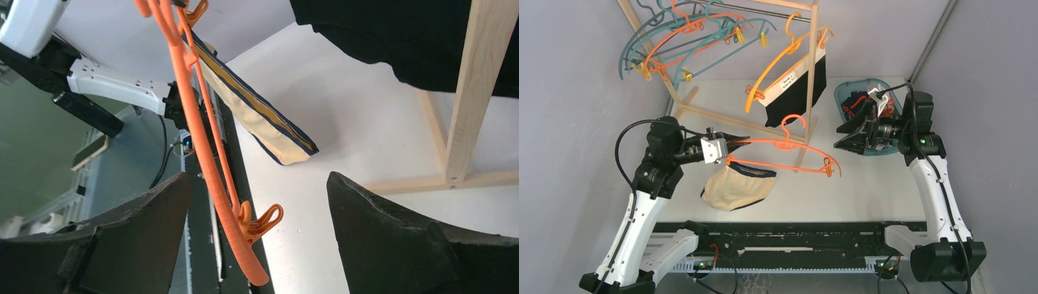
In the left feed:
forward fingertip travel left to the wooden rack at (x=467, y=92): 4 inches.
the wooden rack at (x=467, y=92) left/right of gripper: Right.
